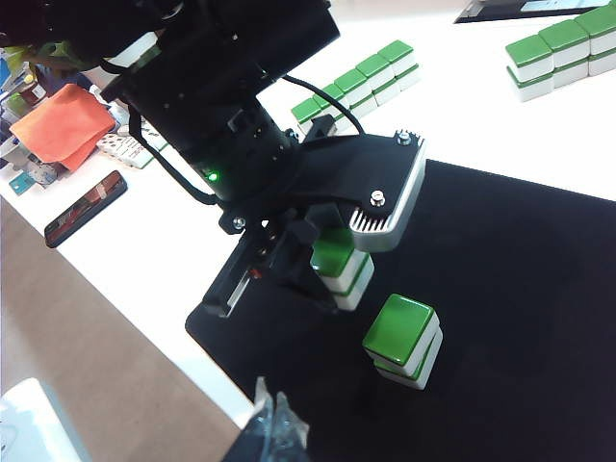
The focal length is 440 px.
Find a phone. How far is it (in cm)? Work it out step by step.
Position in the image: (112, 187)
Edge pixels: (45, 240), (122, 178)
Apparent size = sqrt((122 - 45)**2 + (240 - 178)**2) = 99 px
True size ~ 15.5 cm
Distance from the camera = focal length * true size / apparent size = 440 * 15.5 / 99 = 68.9 cm
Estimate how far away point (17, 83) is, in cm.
115.1
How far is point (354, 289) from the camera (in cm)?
31.6
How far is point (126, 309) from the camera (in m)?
0.509
